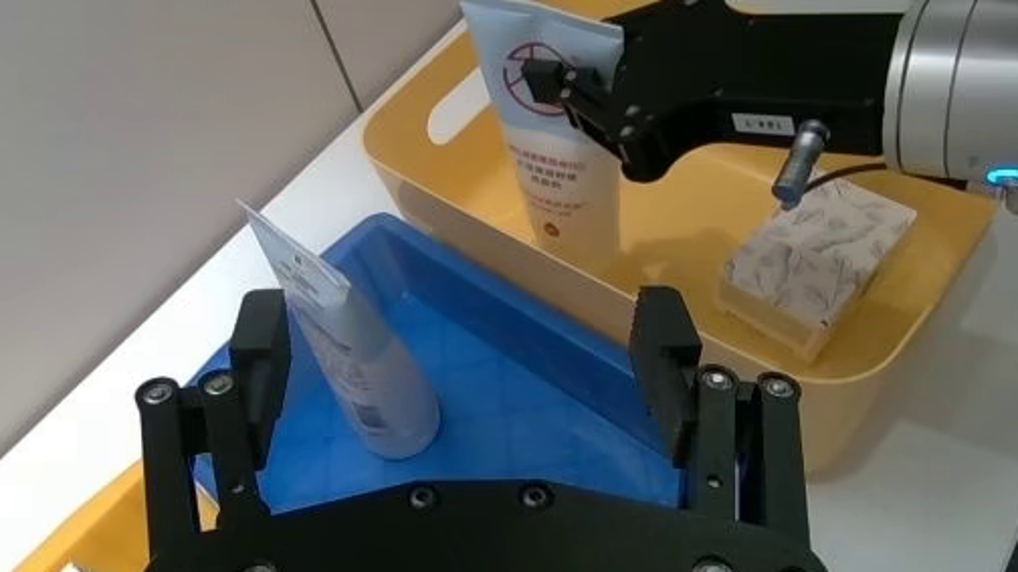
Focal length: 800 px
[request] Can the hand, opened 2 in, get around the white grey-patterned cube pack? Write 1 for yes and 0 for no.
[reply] 0
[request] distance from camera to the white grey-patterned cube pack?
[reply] About 16.6 in.
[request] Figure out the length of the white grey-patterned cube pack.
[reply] It comes to about 3.9 in.
